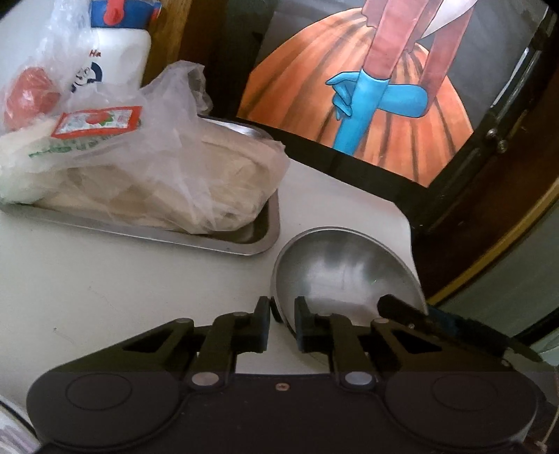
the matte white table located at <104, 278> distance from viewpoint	16.4 cm
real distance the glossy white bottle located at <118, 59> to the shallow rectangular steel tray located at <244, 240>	22.9 cm
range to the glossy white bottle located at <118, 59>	17.5 cm
